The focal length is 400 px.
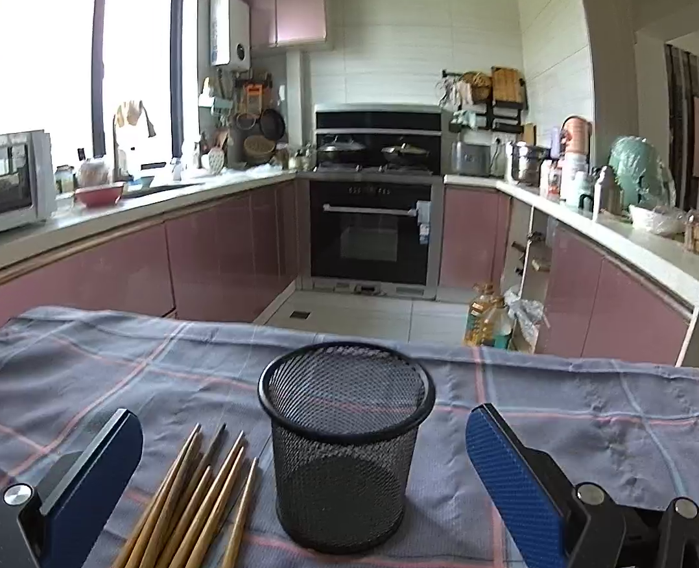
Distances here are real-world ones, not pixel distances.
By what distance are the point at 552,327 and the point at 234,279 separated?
1.306 meters

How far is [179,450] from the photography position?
260mm

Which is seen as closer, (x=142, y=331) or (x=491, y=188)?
(x=142, y=331)

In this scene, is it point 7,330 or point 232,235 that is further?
point 232,235

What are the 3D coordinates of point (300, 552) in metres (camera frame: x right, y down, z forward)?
(-0.024, 0.153, 0.189)

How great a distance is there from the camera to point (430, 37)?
246.5cm

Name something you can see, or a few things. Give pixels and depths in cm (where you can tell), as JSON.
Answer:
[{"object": "oven", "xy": [374, 236], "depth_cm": 246.4}, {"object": "black mesh cup", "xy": [343, 443]}]

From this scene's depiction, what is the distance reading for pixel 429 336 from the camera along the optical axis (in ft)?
6.786

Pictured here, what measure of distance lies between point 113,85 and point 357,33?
1784mm

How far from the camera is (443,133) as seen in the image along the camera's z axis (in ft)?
8.432

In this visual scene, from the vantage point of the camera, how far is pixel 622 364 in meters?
0.372

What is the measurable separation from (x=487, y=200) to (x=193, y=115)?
72.80 inches

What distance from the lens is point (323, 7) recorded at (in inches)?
89.34

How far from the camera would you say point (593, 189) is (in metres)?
1.151

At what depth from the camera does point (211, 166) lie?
2255mm

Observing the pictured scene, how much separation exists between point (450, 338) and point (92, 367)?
6.163ft

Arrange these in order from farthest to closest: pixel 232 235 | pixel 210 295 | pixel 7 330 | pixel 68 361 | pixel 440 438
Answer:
pixel 232 235
pixel 210 295
pixel 7 330
pixel 68 361
pixel 440 438

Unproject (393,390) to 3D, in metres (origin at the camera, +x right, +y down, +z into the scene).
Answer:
(0.025, 0.059, 0.219)
